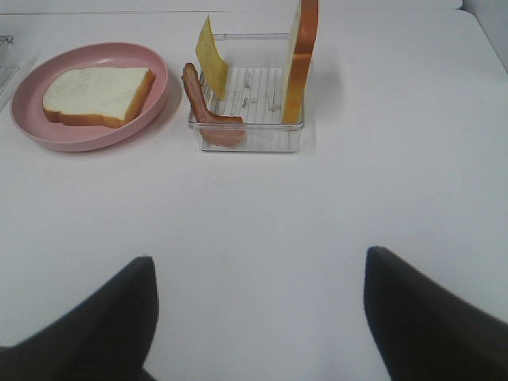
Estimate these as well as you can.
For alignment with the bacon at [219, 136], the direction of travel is left.
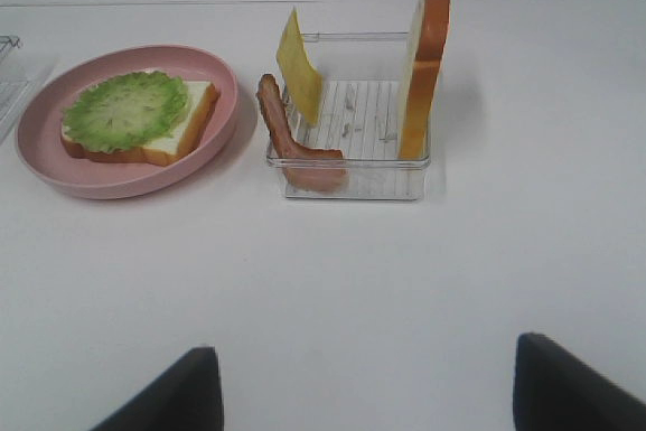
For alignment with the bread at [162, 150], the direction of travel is left.
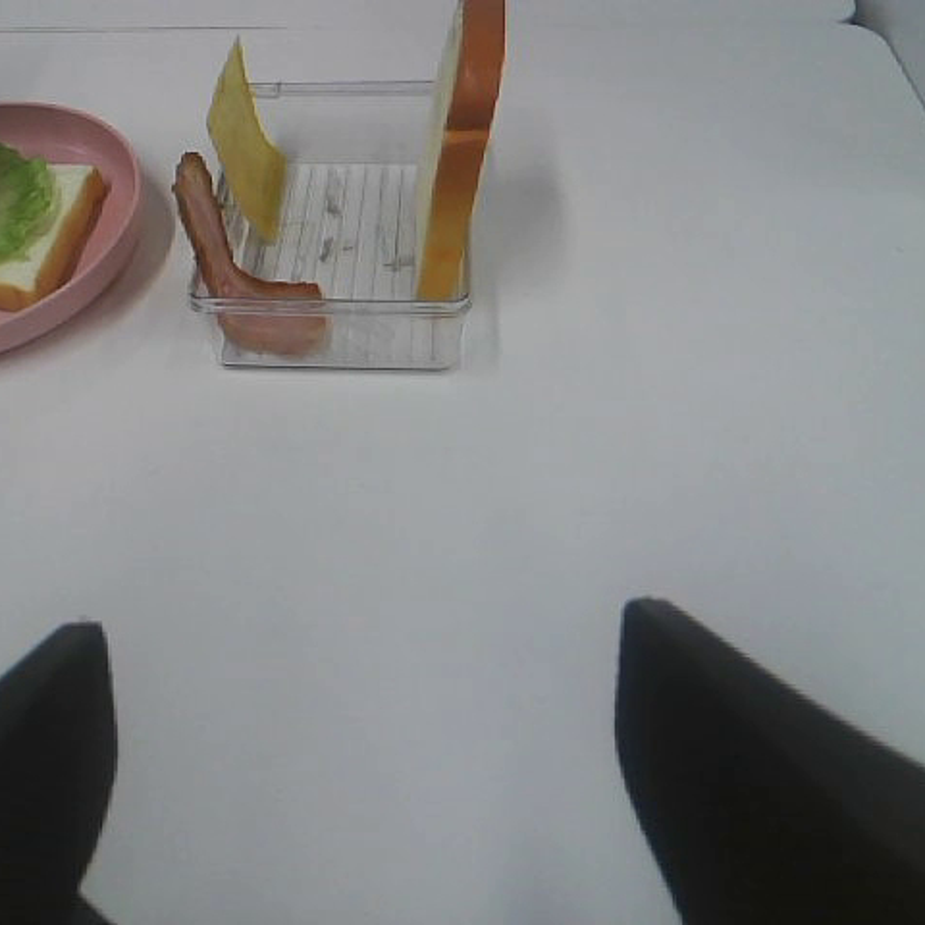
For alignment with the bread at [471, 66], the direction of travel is right.
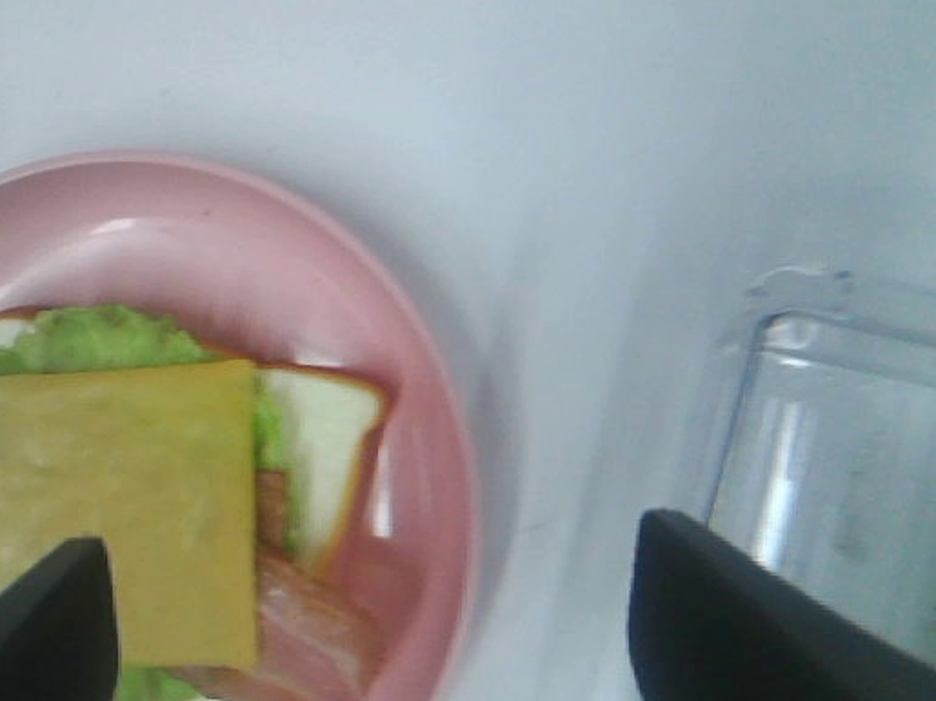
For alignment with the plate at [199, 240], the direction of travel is left.
